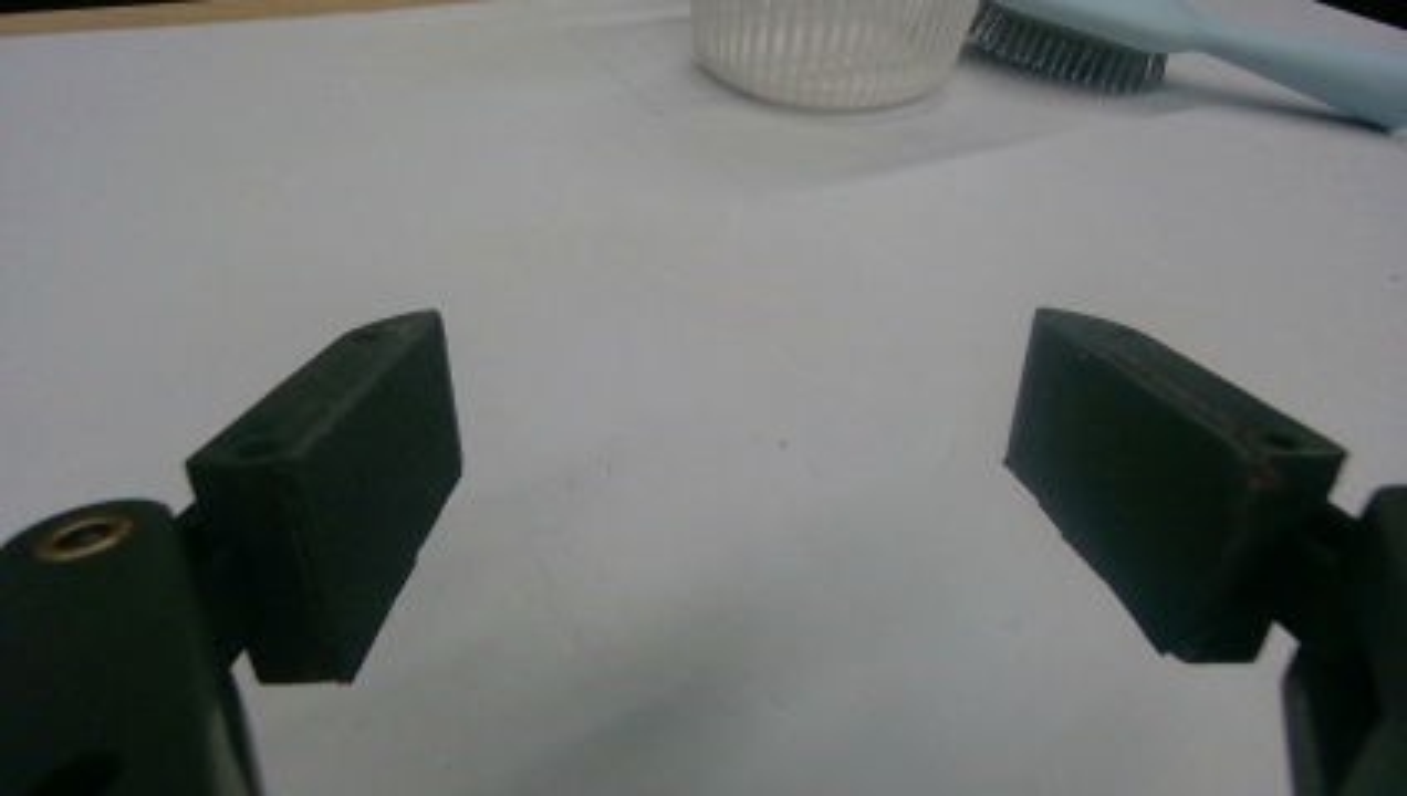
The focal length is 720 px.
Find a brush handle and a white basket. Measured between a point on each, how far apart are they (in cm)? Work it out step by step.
Brush handle: pixel (1352, 77), depth ~ 33.5 cm
White basket: pixel (814, 54), depth ~ 29.0 cm
Offset across the image ~ 25.9 cm
Depth offset = 33.5 - 29.0 = 4.5 cm
Distance = sqrt(offset across the image**2 + depth offset**2) = sqrt(25.9**2 + 4.5**2) = 26.3 cm
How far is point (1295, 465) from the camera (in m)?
0.066
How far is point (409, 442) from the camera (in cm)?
8.8
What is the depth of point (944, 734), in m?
0.130
